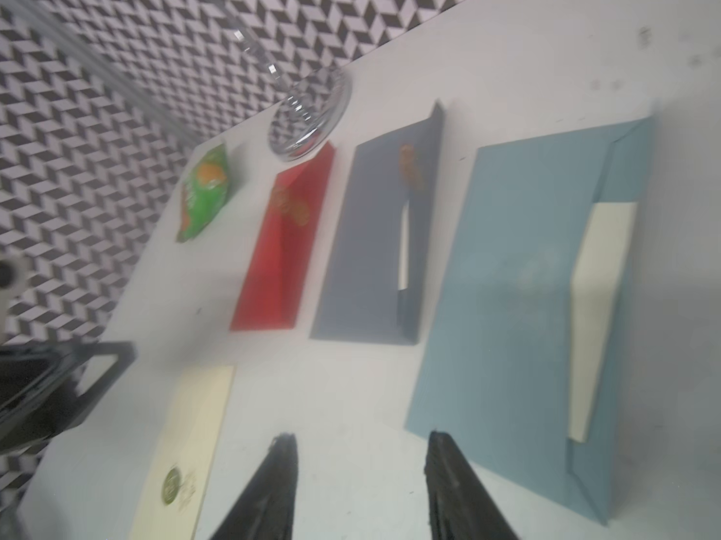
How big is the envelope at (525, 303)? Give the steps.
Real size ≈ 21.5 cm
Endpoints: (506, 477), (545, 136)
Size in pixels = √((545 - 506)² + (477 - 136)²) = 343 px
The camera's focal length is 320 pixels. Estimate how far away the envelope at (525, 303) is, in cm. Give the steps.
Distance from the camera = focal length × real size / size in pixels = 320 × 21.5 / 343 = 20.1 cm
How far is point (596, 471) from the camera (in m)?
0.153
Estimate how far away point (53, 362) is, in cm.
22.4
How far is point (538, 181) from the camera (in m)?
0.231
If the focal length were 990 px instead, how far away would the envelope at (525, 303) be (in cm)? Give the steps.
Distance from the camera = focal length × real size / size in pixels = 990 × 21.5 / 343 = 62.1 cm
